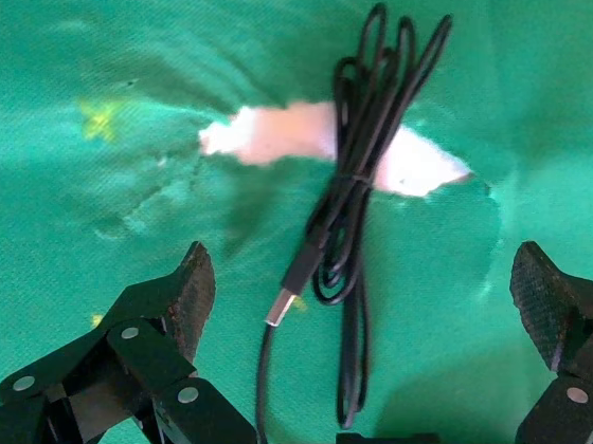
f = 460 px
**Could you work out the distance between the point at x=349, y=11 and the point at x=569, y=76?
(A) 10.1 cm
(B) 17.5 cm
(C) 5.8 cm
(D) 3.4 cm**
(A) 10.1 cm

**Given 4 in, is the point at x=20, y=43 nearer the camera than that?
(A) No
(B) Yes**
(A) No

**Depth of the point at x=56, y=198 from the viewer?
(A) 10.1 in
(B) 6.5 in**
(B) 6.5 in

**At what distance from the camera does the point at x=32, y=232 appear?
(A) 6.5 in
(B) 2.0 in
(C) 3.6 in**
(A) 6.5 in

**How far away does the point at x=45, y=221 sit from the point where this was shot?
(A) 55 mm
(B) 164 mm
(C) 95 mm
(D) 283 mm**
(B) 164 mm

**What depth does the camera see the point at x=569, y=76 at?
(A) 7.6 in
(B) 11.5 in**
(A) 7.6 in

